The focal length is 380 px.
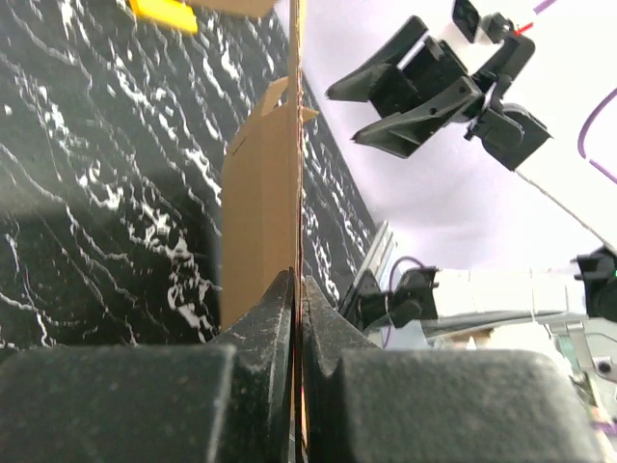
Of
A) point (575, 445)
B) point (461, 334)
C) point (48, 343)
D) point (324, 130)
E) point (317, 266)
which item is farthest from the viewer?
point (461, 334)

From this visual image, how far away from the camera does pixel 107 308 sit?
31.8cm

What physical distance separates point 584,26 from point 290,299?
0.748 m

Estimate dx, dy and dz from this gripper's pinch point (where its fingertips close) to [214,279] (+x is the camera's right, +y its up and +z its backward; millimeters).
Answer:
(-96, -32, -275)

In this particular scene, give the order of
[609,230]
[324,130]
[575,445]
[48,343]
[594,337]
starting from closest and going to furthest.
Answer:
[575,445] < [48,343] < [609,230] < [324,130] < [594,337]

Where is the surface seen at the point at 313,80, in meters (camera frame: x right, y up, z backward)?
(0.025, 0.317, -0.779)

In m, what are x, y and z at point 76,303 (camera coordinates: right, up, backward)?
(-0.179, -0.055, -0.299)

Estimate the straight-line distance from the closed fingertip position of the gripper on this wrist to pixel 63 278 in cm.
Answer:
23.7

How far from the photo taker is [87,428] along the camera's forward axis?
29 mm

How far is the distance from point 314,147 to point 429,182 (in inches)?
10.91

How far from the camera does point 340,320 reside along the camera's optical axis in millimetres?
94

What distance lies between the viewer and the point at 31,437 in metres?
0.029

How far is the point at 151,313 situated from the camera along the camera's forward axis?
13.82 inches

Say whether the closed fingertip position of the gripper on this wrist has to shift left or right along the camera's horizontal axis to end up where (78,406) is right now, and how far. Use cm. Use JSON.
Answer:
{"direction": "left", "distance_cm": 1.6}

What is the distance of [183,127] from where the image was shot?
0.446m

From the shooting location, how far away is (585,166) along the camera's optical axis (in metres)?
0.431

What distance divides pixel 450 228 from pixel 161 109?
661mm

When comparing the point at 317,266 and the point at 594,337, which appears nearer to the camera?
the point at 317,266

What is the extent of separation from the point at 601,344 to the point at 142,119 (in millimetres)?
1005

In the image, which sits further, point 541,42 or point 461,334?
point 461,334

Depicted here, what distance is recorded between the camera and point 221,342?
7.8 centimetres

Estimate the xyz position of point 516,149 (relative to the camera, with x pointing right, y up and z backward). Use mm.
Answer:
(254, 100, -444)

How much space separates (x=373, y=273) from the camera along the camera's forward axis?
30.26 inches

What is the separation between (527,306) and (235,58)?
0.560m

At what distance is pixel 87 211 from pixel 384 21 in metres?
0.633

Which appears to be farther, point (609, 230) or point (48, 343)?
point (609, 230)

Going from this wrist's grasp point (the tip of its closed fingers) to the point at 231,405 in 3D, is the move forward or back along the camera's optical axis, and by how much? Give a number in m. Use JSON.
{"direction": "back", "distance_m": 0.110}
